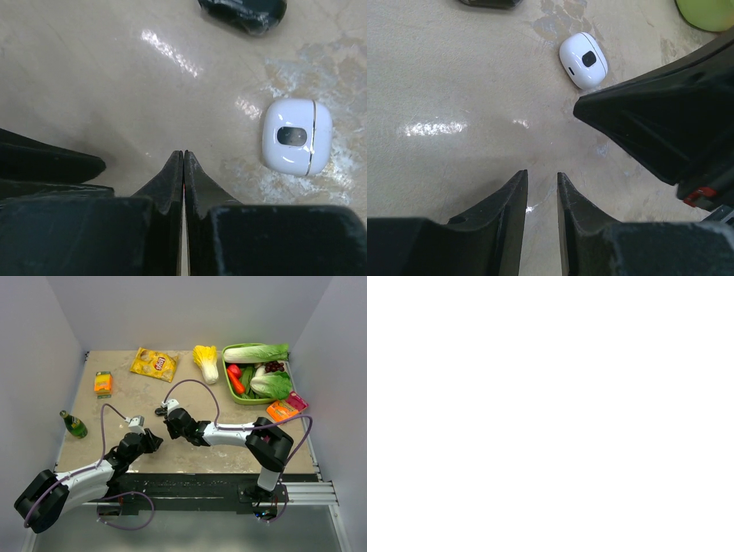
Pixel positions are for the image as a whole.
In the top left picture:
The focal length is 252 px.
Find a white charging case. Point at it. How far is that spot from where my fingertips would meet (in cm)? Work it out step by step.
Where the fingertips would meet: pixel (183, 156), depth ≈ 14.9 cm
White charging case: pixel (296, 136), depth ≈ 16.7 cm
Ahead = object depth - fingertip depth = 16.7 - 14.9 = 1.8 cm
Right of the fingertips ≈ 7.5 cm
Down from the fingertips ≈ -1.1 cm
Distance = √(ahead² + right² + down²) = √(1.8² + 7.5² + (-1.1)²) = 7.8 cm
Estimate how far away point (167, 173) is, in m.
0.105
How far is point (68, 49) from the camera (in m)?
0.214
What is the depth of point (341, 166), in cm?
18.3
